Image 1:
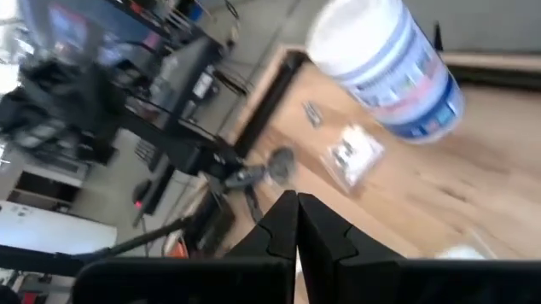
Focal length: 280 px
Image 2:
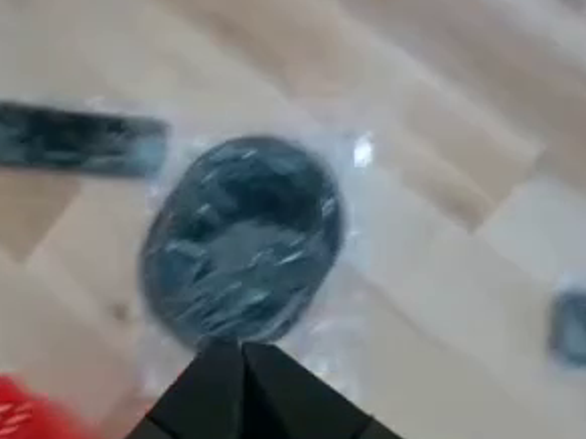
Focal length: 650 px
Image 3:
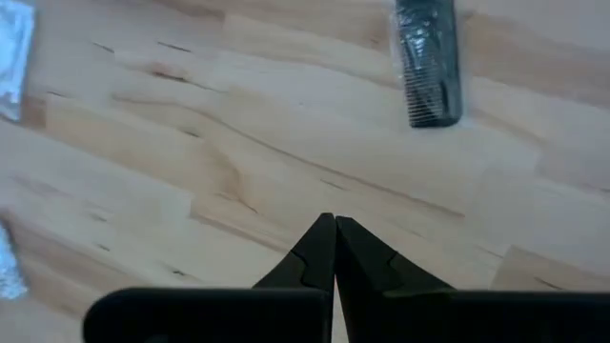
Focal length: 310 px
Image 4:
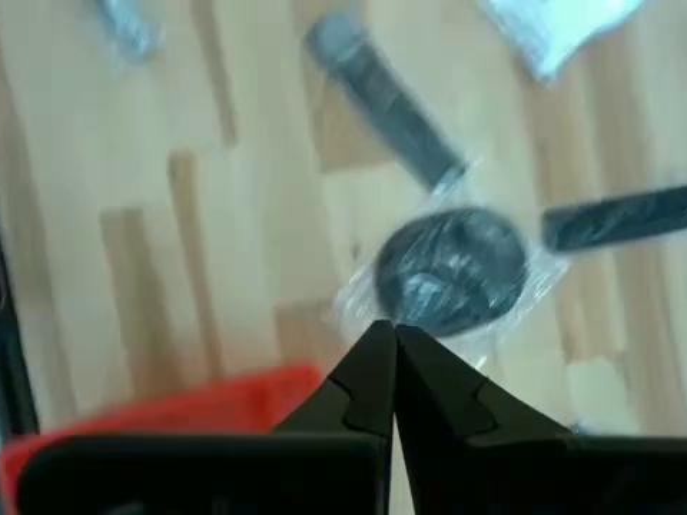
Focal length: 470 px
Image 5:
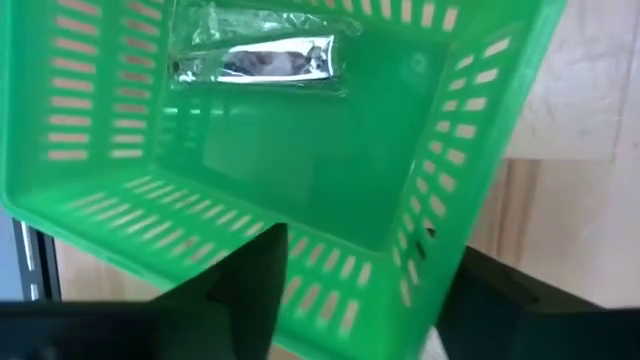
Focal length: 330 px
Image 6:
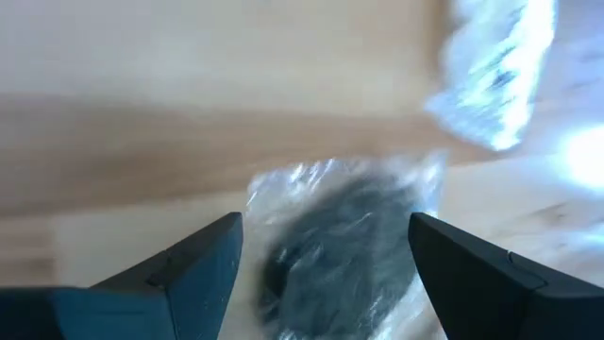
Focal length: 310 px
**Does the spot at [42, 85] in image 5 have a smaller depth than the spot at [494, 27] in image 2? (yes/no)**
Yes.

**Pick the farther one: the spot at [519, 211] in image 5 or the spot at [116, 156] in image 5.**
spot at [116, 156] in image 5

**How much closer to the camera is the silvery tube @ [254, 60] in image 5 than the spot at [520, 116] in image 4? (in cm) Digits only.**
15.6

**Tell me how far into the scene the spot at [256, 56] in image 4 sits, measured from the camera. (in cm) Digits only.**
27.7

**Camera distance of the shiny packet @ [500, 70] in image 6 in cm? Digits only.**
15.7

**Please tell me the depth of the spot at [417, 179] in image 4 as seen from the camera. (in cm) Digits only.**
28.6

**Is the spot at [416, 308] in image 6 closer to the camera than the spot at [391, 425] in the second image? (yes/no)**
Yes.

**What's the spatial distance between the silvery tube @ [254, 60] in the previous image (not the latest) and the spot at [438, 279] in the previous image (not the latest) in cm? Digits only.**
11.1

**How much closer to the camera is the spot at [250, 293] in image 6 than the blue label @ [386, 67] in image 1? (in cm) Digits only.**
16.5

